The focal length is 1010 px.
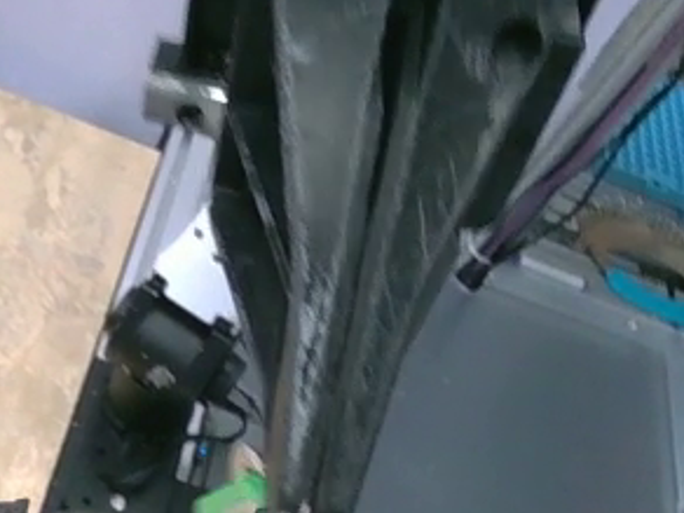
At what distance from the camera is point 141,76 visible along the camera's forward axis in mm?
872

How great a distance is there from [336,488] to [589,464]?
75.8 cm

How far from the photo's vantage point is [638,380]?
969 millimetres

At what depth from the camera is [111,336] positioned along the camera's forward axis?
0.617 m

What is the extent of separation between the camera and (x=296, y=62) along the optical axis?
157mm

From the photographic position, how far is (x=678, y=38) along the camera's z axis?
75.8 centimetres

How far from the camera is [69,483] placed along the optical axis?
654 mm

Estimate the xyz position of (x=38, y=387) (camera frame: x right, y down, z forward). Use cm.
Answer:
(-21.8, 9.3, 69.5)

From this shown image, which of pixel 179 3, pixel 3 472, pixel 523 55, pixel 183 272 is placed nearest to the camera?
pixel 523 55

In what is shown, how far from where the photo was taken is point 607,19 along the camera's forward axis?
2.584 ft

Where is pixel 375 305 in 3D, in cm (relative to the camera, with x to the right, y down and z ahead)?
(0.5, 0.8, 15.8)

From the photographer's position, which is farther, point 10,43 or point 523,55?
point 10,43

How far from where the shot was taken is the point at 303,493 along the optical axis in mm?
160

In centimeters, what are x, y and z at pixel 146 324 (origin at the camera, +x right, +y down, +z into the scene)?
(-12.1, 4.2, 60.7)

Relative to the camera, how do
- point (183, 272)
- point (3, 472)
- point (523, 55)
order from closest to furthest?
point (523, 55) → point (183, 272) → point (3, 472)

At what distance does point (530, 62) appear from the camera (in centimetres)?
16.2

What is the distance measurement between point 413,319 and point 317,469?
2.8 centimetres

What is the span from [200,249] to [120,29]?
1.047ft

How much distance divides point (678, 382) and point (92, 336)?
1.841 feet

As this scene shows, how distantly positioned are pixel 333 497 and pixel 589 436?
77.4cm

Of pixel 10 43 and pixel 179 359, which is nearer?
pixel 179 359

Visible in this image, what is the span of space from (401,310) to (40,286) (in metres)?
0.638
